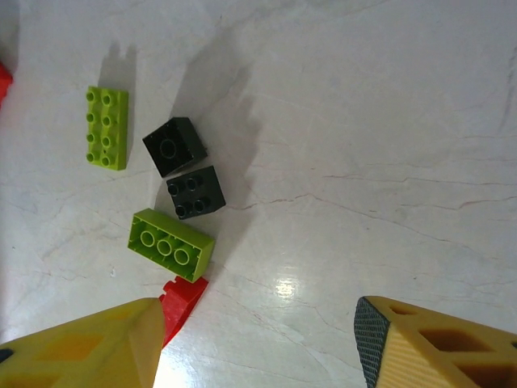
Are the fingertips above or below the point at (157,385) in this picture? Above.
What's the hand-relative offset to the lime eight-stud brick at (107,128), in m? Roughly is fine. Left: 0.12 m, up: 0.01 m and forward: 0.18 m.
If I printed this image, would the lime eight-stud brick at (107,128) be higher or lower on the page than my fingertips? Higher.
